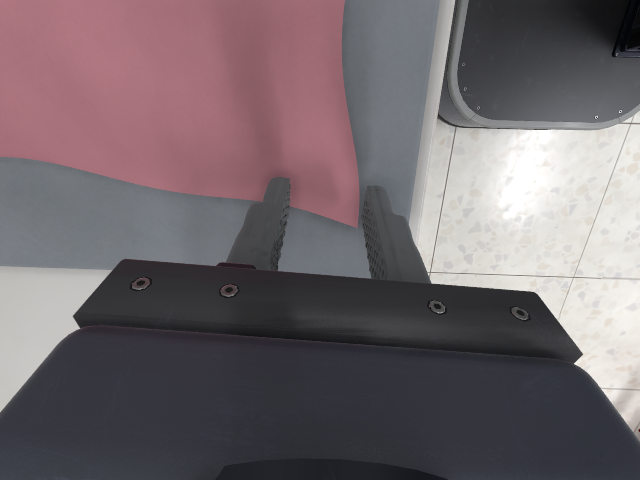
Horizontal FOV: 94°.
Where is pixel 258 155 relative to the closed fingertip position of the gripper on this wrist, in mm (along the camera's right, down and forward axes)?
(-40, -27, 13)

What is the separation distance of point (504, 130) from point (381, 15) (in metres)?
0.981

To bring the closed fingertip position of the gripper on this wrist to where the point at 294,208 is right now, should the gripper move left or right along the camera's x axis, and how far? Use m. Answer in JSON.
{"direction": "left", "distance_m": 0.020}

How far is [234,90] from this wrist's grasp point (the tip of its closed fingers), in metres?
0.077

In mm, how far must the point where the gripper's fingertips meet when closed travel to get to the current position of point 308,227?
35

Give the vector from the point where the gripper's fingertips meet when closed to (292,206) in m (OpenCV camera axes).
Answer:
(-0.021, 0.002, 0.023)

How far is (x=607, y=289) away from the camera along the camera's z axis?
112.3 cm

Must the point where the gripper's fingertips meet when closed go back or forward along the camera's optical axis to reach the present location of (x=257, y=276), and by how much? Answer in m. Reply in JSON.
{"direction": "back", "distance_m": 0.086}

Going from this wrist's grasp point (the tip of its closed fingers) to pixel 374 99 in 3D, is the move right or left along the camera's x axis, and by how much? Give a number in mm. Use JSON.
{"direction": "right", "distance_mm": 26}

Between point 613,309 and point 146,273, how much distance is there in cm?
161.5

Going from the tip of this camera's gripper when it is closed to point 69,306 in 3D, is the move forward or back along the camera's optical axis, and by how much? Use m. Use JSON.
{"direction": "forward", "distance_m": 0.066}

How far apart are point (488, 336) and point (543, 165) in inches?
45.75

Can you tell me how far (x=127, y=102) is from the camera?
0.167 meters

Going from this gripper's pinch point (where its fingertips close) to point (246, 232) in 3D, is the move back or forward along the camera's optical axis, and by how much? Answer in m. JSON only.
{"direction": "back", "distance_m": 0.050}

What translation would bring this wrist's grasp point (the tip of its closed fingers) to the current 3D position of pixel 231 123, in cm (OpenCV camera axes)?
(-5.4, -4.3, 0.7)

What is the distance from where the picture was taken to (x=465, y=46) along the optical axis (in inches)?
25.33

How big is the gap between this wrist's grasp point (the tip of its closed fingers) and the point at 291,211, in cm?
3.4

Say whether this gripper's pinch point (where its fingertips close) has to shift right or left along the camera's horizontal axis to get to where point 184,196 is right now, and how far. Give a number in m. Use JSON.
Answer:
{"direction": "left", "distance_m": 0.088}

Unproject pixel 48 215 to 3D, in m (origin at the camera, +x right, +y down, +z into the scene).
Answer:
(-0.175, -0.016, 0.193)

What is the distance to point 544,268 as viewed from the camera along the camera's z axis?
3.606 feet
